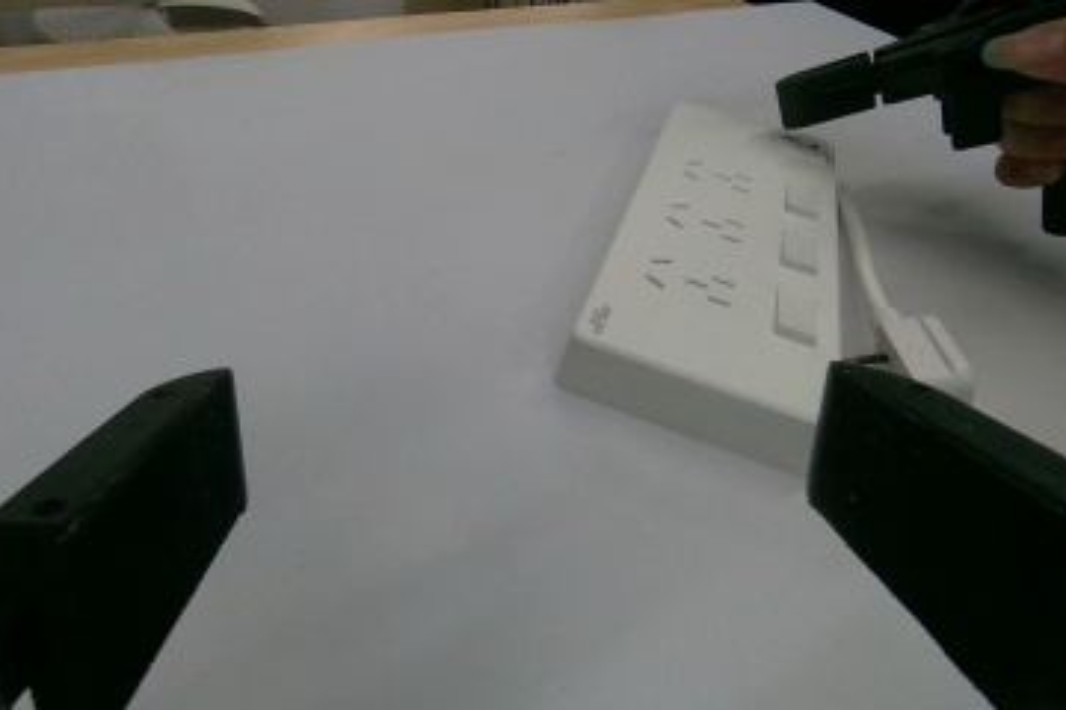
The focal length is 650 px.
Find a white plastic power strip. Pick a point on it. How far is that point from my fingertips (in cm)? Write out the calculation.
Where the fingertips would meet: at (514, 398), depth ≈ 11.4 cm
White plastic power strip: at (706, 344), depth ≈ 21.0 cm
Forward = object depth - fingertip depth = 21.0 - 11.4 = 9.6 cm
Right of the fingertips ≈ 7.1 cm
Down from the fingertips ≈ -1.1 cm
Distance = √(forward² + right² + down²) = √(9.6² + 7.1² + (-1.1)²) = 12.0 cm
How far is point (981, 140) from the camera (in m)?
0.29
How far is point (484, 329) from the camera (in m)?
0.24
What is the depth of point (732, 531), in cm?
18.7
